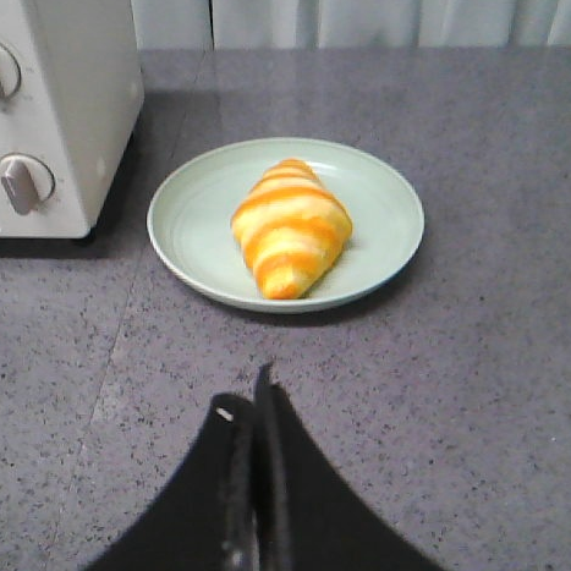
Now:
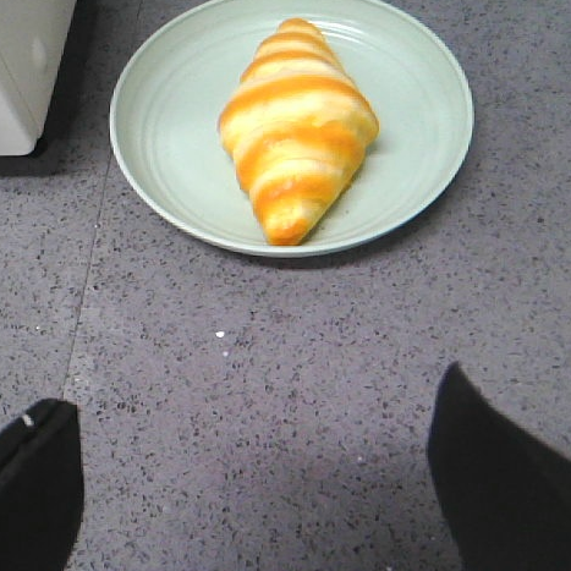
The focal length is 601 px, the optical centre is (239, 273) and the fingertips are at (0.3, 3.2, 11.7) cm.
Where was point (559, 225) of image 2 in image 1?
[496, 302]
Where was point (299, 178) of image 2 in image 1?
[290, 253]
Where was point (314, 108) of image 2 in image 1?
[303, 206]
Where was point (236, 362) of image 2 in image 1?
[237, 390]
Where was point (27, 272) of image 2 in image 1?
[71, 323]
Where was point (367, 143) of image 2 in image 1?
[344, 239]
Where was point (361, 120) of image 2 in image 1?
[338, 218]
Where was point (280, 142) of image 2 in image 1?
[277, 229]
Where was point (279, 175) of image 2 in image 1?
[276, 252]
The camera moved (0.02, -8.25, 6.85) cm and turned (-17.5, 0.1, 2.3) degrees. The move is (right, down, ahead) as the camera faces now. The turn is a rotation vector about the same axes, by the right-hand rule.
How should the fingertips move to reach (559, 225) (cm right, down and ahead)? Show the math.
Same point in image 1: (496, 302)
Lens distortion: small
Without the rotation = (496, 302) rotated by (17.5, -0.1, -2.3) degrees = (501, 104)
Shift in y = 104 - 225 = -121 px
Pixels from centre = 104 - 273 = -169 px
Depth = (focal length × move down - pixels from centre × move ahead) / shift = (601 × (-8.25) - (-169) × 6.85) / (-121) = (-4958.25 - (-1157.65)) / (-121) = -3800.6 / (-121) = 31.4 cm
Right of the camera ≈ 16.5 cm
Down from the camera ≈ -2.5 cm
Offset = (right, down, depth) - fingertips = (16.5, -2.5, 31.4) - (0.3, 3.2, 11.7) = (16.2, -5.7, 19.7) cm
Between the fingers? no
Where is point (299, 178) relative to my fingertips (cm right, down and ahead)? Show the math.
Same point in image 1: (290, 253)
Lens distortion: small
Without the rotation = (290, 253) rotated by (17.5, -0.1, -2.3) degrees = (287, 59)
Shift in y = 59 - 178 = -119 px
Pixels from centre = 59 - 273 = -214 px
Depth = (focal length × move down - pixels from centre × move ahead) / shift = (601 × (-8.25) - (-214) × 6.85) / (-119) = (-4958.25 - (-1465.9)) / (-119) = -3492.35 / (-119) = 29.3 cm
Right of the camera = (x - centre x) × depth / focal length = (299 - 239) × 29.3 / 601 = 2.9 cm
Down from the camera = (y - centre y) × depth / focal length = (178 - 273) × 29.3 / 601 = -4.6 cm
Offset = (right, down, depth) - fingertips = (2.9, -4.6, 29.3) - (0.3, 3.2, 11.7) = (2.6, -7.8, 17.6) cm
Between the fingers? no
